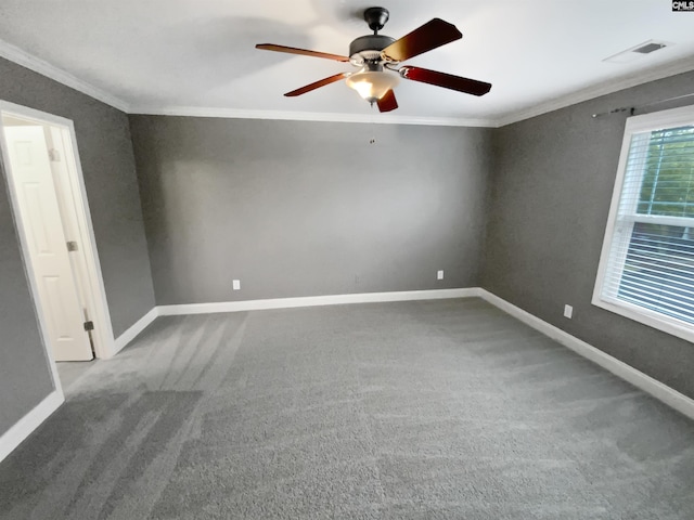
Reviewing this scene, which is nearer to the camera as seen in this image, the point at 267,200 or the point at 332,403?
the point at 332,403

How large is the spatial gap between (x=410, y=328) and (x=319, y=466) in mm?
1891

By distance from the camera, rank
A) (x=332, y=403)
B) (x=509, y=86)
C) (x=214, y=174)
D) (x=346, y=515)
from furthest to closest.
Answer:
(x=214, y=174) > (x=509, y=86) > (x=332, y=403) > (x=346, y=515)

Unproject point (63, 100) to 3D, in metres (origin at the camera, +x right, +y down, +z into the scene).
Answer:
(-2.13, -1.20, 2.27)

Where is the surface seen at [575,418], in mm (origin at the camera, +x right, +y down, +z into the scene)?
(1491, 1038, 1977)

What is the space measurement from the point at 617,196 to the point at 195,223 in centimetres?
406

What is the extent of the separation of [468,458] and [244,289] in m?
2.93

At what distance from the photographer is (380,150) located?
12.1 ft

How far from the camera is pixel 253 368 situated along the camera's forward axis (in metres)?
2.56

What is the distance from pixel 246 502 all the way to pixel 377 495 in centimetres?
63

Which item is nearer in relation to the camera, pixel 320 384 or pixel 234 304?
pixel 320 384

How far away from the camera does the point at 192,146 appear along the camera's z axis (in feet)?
10.8

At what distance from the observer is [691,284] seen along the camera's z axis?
2.04 m

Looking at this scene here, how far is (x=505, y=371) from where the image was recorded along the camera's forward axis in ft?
8.25

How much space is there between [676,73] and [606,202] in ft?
3.01

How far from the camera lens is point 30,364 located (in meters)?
1.90

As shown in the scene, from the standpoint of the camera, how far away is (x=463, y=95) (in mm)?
2738

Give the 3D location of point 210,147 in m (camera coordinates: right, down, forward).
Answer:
(-1.50, -1.24, 3.34)

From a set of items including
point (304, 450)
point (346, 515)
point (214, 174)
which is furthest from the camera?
point (214, 174)

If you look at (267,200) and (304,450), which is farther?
(267,200)

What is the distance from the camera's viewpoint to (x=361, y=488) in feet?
4.97

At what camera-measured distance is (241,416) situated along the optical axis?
2014 millimetres

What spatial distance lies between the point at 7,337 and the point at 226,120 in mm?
2600
